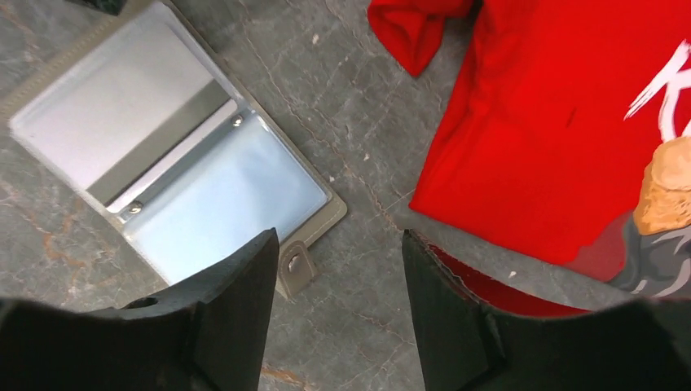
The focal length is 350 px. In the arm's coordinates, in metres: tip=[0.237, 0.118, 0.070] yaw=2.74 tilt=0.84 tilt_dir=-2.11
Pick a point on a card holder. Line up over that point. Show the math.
Card holder: at (135, 117)
Where the gripper would land: (326, 219)
Offset right in the picture ≈ -0.096 m
Offset up in the picture ≈ 0.054 m
Picture right, in the arm's axes = (cos(yaw), sin(yaw)) = (cos(2.74), sin(2.74)) = (-0.920, 0.391)
Picture up, in the arm's axes = (-sin(yaw), cos(yaw)) = (-0.391, -0.920)
Move = offset right · picture right + offset up · picture up = -0.096 · (-0.920, 0.391) + 0.054 · (-0.391, -0.920) = (0.067, -0.087) m
Target = tip + move = (0.237, 0.118) + (0.067, -0.087) = (0.304, 0.031) m
Length of the move = √(0.067² + (-0.087)²) = 0.110 m
Lined up before moving (within 0.02 m)? 0.110 ≥ 0.02, so no
